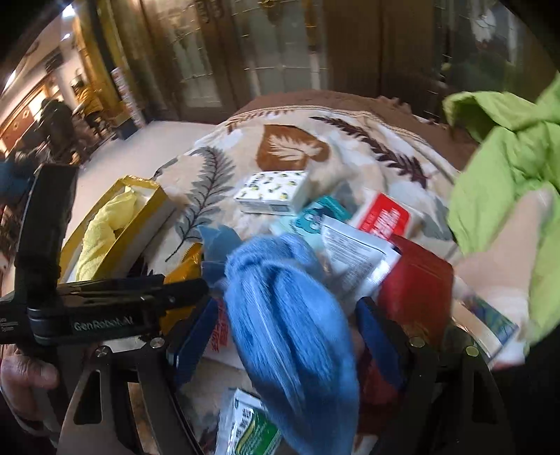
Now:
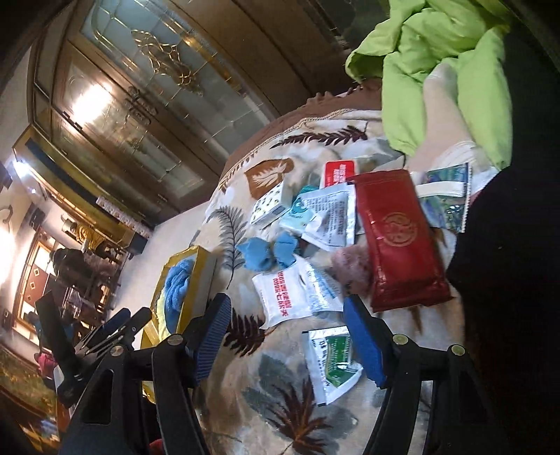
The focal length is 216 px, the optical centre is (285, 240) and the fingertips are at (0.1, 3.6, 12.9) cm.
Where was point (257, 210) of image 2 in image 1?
[253, 186]
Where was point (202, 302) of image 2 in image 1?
[130, 257]
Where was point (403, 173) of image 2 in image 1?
[449, 272]
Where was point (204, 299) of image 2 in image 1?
[135, 254]
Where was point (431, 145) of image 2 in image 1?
[490, 263]
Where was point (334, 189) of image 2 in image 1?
[371, 240]
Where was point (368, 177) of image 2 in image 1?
[415, 252]
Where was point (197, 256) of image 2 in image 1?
[153, 196]
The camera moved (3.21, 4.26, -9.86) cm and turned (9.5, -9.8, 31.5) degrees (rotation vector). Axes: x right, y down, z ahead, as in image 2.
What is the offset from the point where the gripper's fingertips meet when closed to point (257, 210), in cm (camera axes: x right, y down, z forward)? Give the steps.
Same point in image 1: (253, 186)
Lens distortion: small
Corrected for the turn = (253, 186) rotated by (-9.5, 9.8, -31.5) degrees = (276, 236)
Parallax in y = 236 − 210 = 26 px
Pixels from centre = 236 − 240 = -4 px
Depth = (focal length × move down − pixels from centre × move ahead) / parallax = (216 × 4.26 − (-4) × (-9.86)) / 26 = (920.16 − 39.44) / 26 = 880.72 / 26 = 33.9 cm
Right of the camera = (x − centre x) × depth / focal length = (257 − 285) × 33.9 / 216 = -4.4 cm
Down from the camera = (y − centre y) × depth / focal length = (210 − 240) × 33.9 / 216 = -4.7 cm
From the fingertips = (right, down, depth) − fingertips = (-4.4, -4.7, 33.9) − (0.1, 3.6, 12.9) = (-4.5, -8.3, 21.0) cm
Between the fingers? no
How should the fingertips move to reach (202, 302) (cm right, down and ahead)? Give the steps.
Same point in image 1: (130, 257)
Lens distortion: too large to triangulate
Estimated depth ≈ 32.9 cm
Right of the camera ≈ -13.9 cm
Down from the camera ≈ 10.3 cm
From the fingertips = (right, down, depth) − fingertips = (-13.9, 10.3, 32.9) − (0.1, 3.6, 12.9) = (-14.0, 6.7, 20.0) cm
Between the fingers? no
